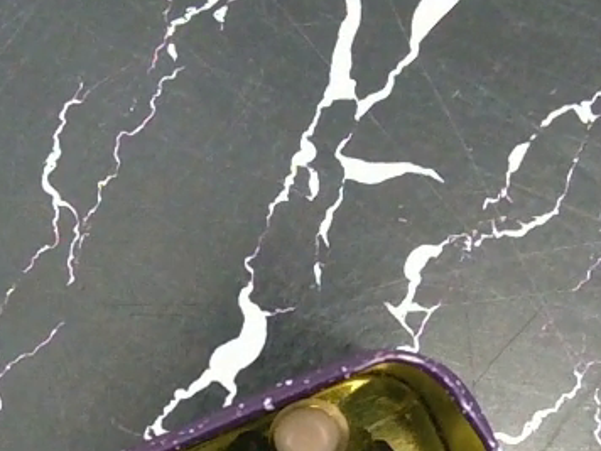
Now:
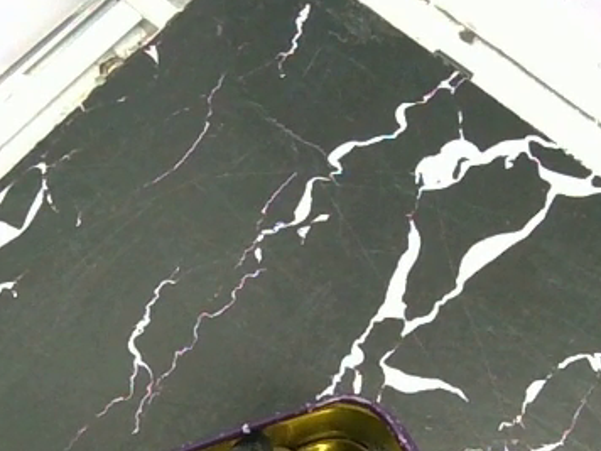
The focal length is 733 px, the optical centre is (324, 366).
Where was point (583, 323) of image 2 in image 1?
[564, 69]
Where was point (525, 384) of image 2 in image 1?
[506, 151]
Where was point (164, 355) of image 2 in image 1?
[86, 189]
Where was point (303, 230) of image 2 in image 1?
[219, 13]
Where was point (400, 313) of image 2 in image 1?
[350, 92]
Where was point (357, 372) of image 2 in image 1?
[310, 170]
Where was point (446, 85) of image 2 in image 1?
out of view
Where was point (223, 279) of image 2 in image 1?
[137, 88]
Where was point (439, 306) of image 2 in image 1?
[395, 77]
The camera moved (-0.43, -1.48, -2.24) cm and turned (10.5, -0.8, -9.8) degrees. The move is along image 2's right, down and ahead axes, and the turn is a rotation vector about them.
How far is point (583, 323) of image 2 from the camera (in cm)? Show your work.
In image 1: (564, 69)
Lens distortion: small
With the camera's turn undone = (564, 69) rotated by (-10.5, 0.8, 9.8) degrees = (597, 257)
Shift in y = 257 - 323 = -66 px
Pixels from centre = 257 - 366 = -109 px
Depth = (focal length * move down - pixels from centre * move ahead) / shift = (733 * (-1.48) - (-109) * (-2.24)) / (-66) = (-1084.84 - 244.16) / (-66) = -1329 / (-66) = 20.1 cm
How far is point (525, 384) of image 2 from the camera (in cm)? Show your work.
In image 1: (506, 151)
Lens distortion: small
With the camera's turn undone = (506, 151) rotated by (-10.5, 0.8, 9.8) degrees = (533, 323)
Shift in y = 323 - 384 = -61 px
Pixels from centre = 323 - 366 = -43 px
Depth = (focal length * move down - pixels from centre * move ahead) / shift = (733 * (-1.48) - (-43) * (-2.24)) / (-61) = (-1084.84 - 96.32) / (-61) = -1181.16 / (-61) = 19.4 cm
